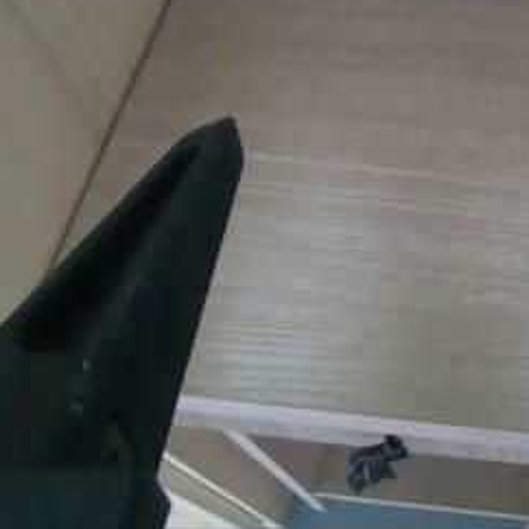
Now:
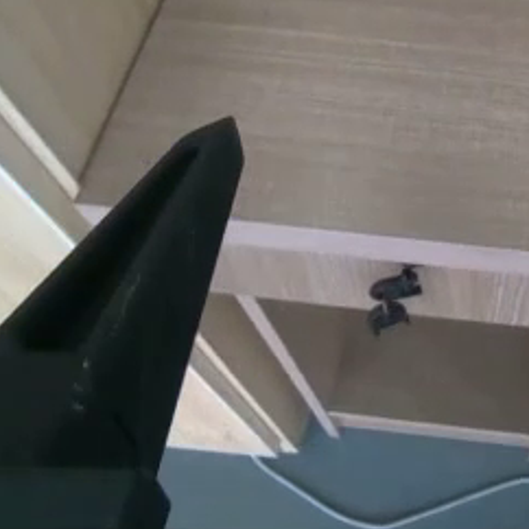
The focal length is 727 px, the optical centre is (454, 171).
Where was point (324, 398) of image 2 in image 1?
[309, 486]
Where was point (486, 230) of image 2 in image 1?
[479, 407]
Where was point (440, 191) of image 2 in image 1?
[427, 357]
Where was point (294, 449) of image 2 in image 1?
[277, 528]
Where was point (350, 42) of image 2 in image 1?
[327, 168]
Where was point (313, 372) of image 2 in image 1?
[296, 463]
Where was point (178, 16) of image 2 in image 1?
[134, 136]
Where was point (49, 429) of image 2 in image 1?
on the gripper
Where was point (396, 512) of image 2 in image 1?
out of view
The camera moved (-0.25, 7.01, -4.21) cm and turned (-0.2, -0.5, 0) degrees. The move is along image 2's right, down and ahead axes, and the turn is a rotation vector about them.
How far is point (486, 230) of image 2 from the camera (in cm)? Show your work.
In image 1: (479, 407)
Lens distortion: small
Without the rotation = (479, 407) rotated by (0.2, 0.5, 0) degrees = (485, 404)
Parallax in y = 404 − 230 = 174 px
Pixels from centre = 404 − 171 = 233 px
Depth = (focal length × move down − pixels from centre × move ahead) ÷ parallax = (727 × 7.01 − 233 × (-4.21)) ÷ 174 = (5096.27 − (-980.93)) ÷ 174 = 6077.2 ÷ 174 = 34.9 cm
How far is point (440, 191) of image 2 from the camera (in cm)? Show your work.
In image 1: (427, 357)
Lens distortion: small
Without the rotation = (427, 357) rotated by (0.2, 0.5, 0) degrees = (433, 354)
Parallax in y = 354 − 191 = 163 px
Pixels from centre = 354 − 171 = 183 px
Depth = (focal length × move down − pixels from centre × move ahead) ÷ parallax = (727 × 7.01 − 183 × (-4.21)) ÷ 163 = (5096.27 − (-770.43)) ÷ 163 = 5866.7 ÷ 163 = 36.0 cm
